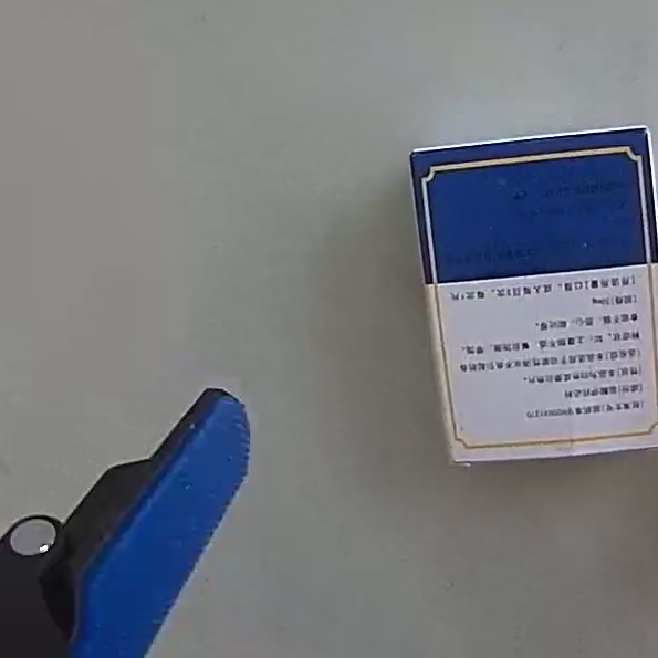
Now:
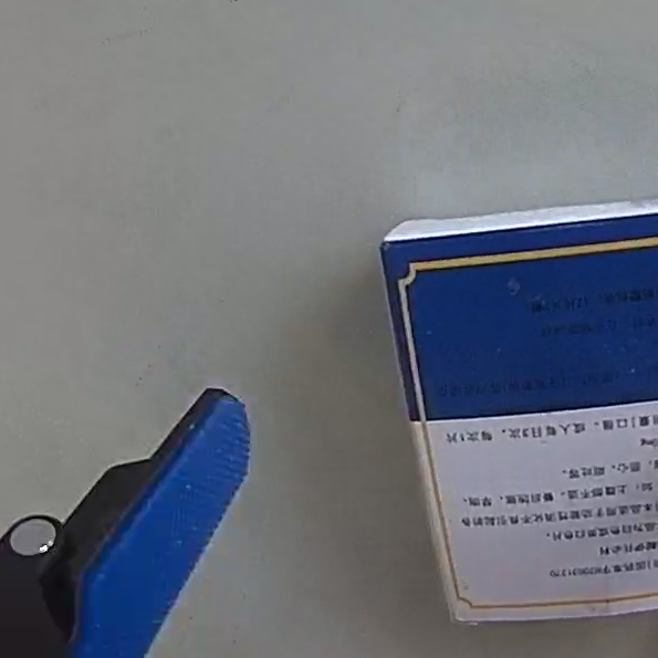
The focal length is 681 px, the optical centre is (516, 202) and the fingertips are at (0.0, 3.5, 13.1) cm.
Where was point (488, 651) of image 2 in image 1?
[477, 498]
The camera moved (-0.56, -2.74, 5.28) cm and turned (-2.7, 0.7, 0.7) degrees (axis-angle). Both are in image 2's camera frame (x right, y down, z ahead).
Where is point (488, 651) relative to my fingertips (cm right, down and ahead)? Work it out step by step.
Same point in image 1: (477, 498)
Lens distortion: too large to triangulate
Estimated depth ≈ 14.9 cm
Right of the camera ≈ -0.7 cm
Down from the camera ≈ 11.7 cm
Offset = (right, down, depth) - fingertips = (-0.7, 11.7, 14.9) - (0.0, 3.5, 13.1) = (-0.7, 8.2, 1.8) cm
Between the fingers? no
